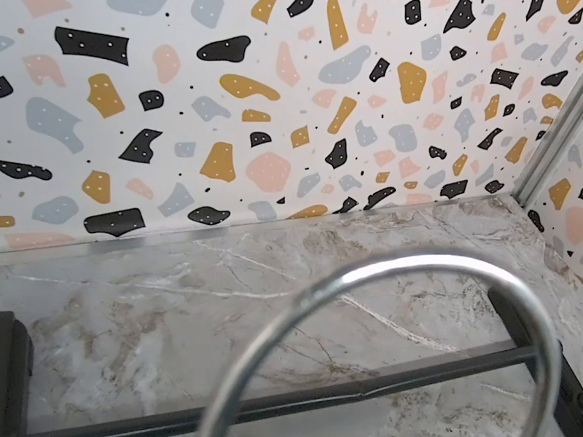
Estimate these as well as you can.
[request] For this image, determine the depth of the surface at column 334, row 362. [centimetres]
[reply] 52.6 centimetres
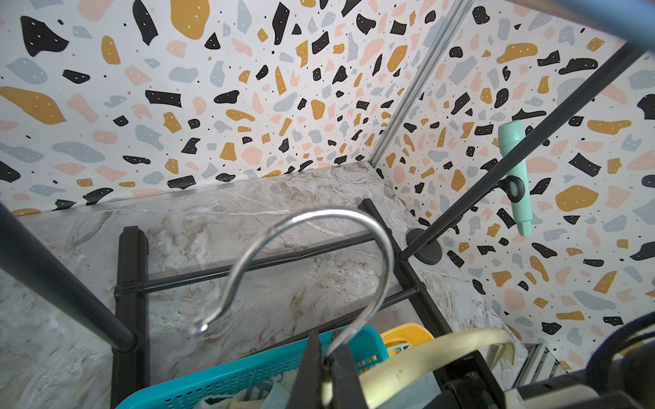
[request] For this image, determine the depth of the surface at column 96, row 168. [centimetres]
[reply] 42.2 centimetres
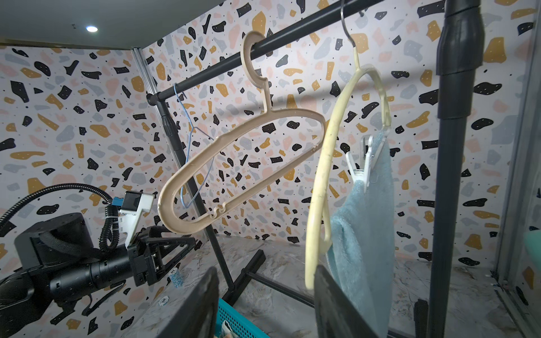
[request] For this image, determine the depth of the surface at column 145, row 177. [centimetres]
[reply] 85.9 centimetres
